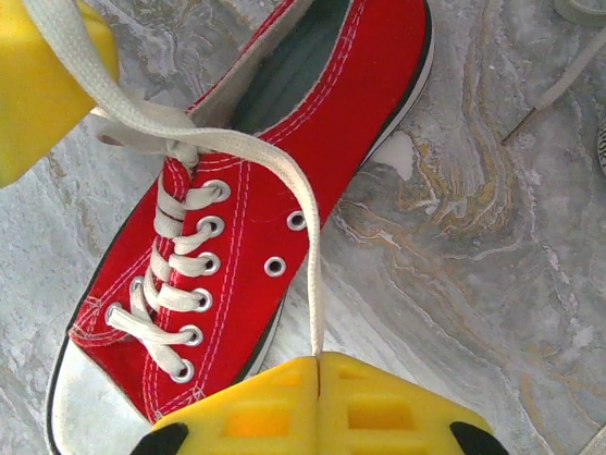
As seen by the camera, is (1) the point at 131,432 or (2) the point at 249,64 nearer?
(2) the point at 249,64

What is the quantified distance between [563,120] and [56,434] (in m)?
0.246

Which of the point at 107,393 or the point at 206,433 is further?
the point at 107,393

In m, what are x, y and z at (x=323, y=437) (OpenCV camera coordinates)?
(0.003, 0.030, 0.062)

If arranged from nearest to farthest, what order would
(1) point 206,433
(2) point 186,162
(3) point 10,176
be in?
(1) point 206,433 → (3) point 10,176 → (2) point 186,162

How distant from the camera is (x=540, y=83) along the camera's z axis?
0.169 meters

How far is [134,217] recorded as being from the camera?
7.42 inches

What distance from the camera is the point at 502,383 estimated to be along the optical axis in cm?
17.2

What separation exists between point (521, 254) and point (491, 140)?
0.048 meters

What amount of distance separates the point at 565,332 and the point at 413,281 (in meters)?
0.061

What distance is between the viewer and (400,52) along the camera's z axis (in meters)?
0.143

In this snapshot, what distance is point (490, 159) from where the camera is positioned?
6.86 inches

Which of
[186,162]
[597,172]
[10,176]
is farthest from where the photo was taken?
[597,172]

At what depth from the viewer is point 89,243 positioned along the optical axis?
0.236 meters

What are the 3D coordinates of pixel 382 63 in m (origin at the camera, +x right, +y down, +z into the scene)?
(0.027, -0.055, 0.140)

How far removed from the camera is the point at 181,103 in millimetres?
219

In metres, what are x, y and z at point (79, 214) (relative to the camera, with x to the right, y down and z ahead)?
(-0.124, -0.007, 0.238)

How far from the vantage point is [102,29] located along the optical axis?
0.096m

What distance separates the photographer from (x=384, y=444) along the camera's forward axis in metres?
0.060

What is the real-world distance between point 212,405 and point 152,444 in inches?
0.48

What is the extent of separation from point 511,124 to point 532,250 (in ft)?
0.172

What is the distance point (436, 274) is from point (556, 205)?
0.055 m
